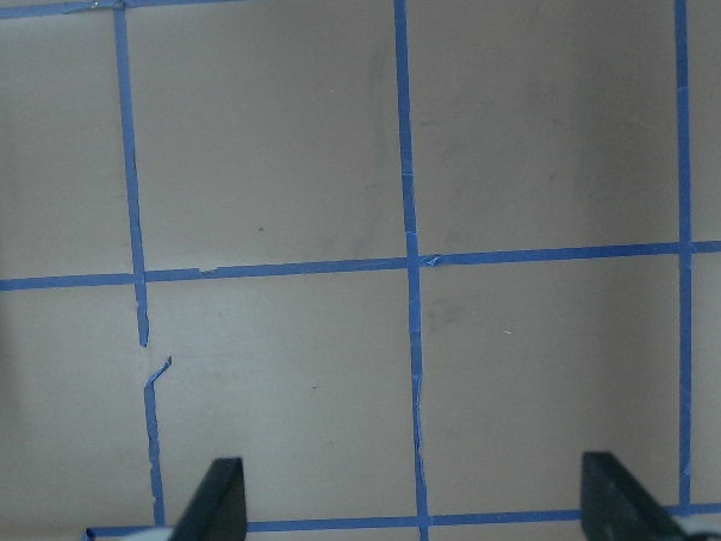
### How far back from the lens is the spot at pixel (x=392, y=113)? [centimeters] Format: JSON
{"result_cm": 47.5}

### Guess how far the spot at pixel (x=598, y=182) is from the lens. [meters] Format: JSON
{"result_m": 0.473}

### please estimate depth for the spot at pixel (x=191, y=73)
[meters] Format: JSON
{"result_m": 0.479}

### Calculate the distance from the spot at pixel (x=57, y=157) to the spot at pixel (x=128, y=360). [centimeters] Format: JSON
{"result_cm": 19.0}

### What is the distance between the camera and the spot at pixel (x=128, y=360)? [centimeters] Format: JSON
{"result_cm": 50.5}

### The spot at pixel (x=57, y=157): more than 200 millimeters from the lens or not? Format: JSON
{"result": true}

